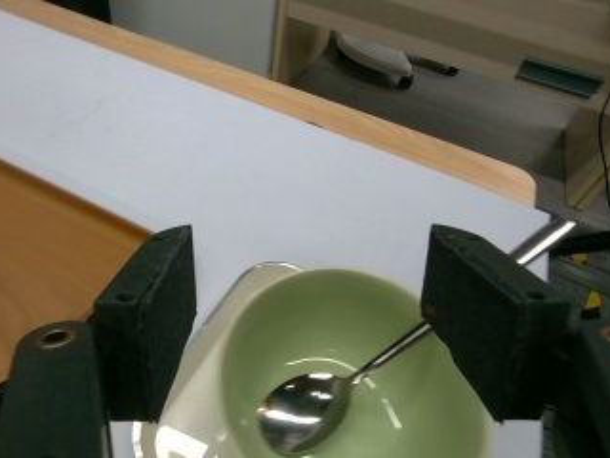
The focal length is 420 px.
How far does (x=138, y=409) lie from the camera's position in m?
0.071

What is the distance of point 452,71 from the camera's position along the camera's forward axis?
202.1 cm

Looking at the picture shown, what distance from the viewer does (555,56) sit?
1.187 meters

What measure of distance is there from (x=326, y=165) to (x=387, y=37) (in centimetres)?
112.9

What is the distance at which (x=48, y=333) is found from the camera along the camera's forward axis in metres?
0.063

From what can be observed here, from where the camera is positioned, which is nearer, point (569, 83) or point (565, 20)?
point (565, 20)

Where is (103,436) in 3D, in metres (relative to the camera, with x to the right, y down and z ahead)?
(-0.024, 0.024, 0.047)

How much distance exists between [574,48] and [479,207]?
1058mm

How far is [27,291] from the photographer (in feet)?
0.828

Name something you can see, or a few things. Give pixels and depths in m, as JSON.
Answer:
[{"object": "spoon", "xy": [305, 411], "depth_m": 0.212}, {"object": "bowl", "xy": [368, 334], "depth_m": 0.237}]

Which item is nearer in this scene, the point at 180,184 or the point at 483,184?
the point at 180,184

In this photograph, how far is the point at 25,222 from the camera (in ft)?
0.951

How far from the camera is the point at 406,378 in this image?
22.9cm

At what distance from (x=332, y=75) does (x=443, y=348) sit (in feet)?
5.938

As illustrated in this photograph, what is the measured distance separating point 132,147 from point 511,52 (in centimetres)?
121.9

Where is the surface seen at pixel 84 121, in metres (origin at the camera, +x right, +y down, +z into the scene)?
(-0.216, -0.106, 0.389)

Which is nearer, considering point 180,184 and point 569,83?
point 180,184

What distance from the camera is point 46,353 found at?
59 millimetres
